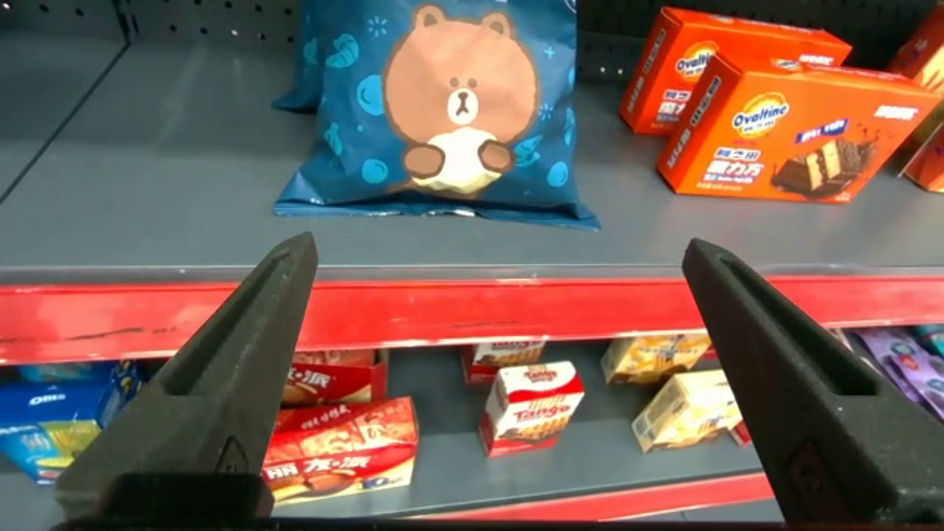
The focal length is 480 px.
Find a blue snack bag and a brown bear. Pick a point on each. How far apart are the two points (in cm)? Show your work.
Blue snack bag: pixel (447, 123), depth ≈ 26.6 cm
Brown bear: pixel (460, 75), depth ≈ 25.9 cm
Difference across the image ≈ 2.5 cm
Depth difference = 26.6 - 25.9 = 0.7 cm
Total distance = sqrt(difference across the image^2 + depth difference^2) = sqrt(2.5^2 + 0.7^2) = 2.6 cm
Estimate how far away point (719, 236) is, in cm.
36.1
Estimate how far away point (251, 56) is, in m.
0.43
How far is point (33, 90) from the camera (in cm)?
33.8
